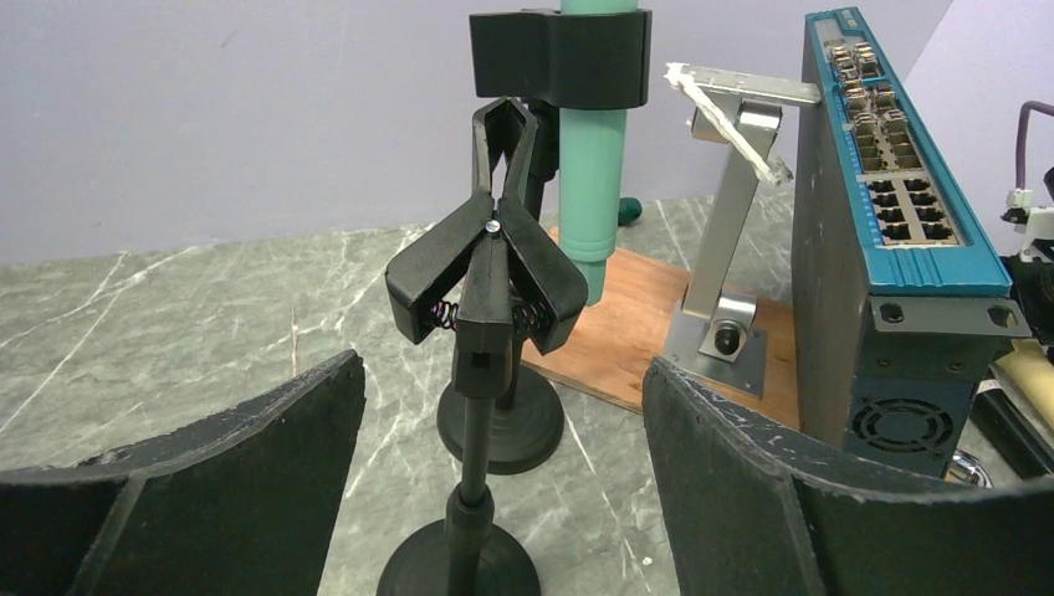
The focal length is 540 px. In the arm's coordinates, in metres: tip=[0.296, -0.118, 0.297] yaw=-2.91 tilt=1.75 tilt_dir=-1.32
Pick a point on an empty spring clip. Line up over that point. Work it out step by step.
Empty spring clip: pixel (486, 279)
Spot straight below the gripper: (503, 364)
Error right in the picture ≈ -0.007 m
Error up in the picture ≈ 0.005 m
Picture right, in the arm's axes = (cos(yaw), sin(yaw)) = (cos(-2.91), sin(-2.91)) = (-0.973, -0.230)
Picture up, in the arm's axes = (-sin(yaw), cos(yaw)) = (0.230, -0.973)
Move = error right * picture right + error up * picture up = -0.007 * (-0.973, -0.230) + 0.005 * (0.230, -0.973) = (0.008, -0.003) m
Target = tip + move = (0.296, -0.118) + (0.008, -0.003) = (0.304, -0.121) m
Distance to move = sqrt(0.008^2 + (-0.003)^2) = 0.009 m
Lined up to begin with (within 0.02 m)? 0.009 < 0.02, so yes
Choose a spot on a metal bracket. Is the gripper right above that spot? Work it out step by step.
Metal bracket: pixel (733, 212)
Spot straight below the gripper: (503, 364)
Error right in the picture ≈ 0.189 m
Error up in the picture ≈ 0.282 m
Picture right, in the arm's axes = (cos(yaw), sin(yaw)) = (cos(-2.91), sin(-2.91)) = (-0.973, -0.230)
Picture up, in the arm's axes = (-sin(yaw), cos(yaw)) = (0.230, -0.973)
Move = error right * picture right + error up * picture up = 0.189 * (-0.973, -0.230) + 0.282 * (0.230, -0.973) = (-0.119, -0.318) m
Target = tip + move = (0.296, -0.118) + (-0.119, -0.318) = (0.177, -0.436) m
Distance to move = sqrt((-0.119)^2 + (-0.318)^2) = 0.340 m
Lined up (within 0.02 m)? 0.340 >= 0.02, so no
